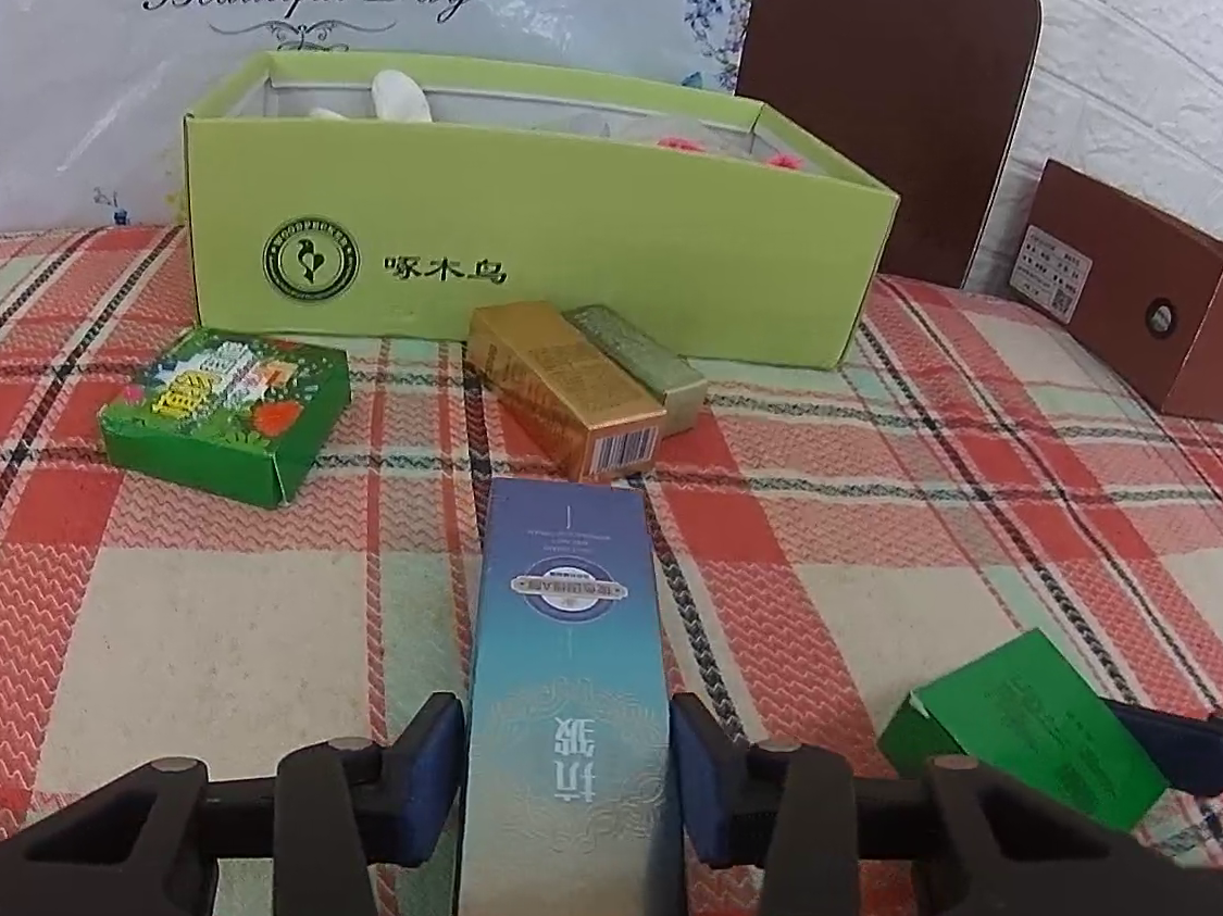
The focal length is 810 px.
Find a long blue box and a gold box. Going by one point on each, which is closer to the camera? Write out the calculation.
Long blue box: pixel (565, 645), depth ≈ 15.3 cm
Gold box: pixel (565, 397), depth ≈ 25.0 cm
Comparison: 15.3 < 25.0
Closer to the camera: long blue box
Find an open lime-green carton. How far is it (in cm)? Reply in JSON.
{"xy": [532, 256], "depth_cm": 29.2}
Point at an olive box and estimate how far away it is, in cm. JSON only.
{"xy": [640, 360], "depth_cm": 28.1}
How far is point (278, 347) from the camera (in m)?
0.253
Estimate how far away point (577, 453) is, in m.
0.249
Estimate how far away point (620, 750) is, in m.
0.136
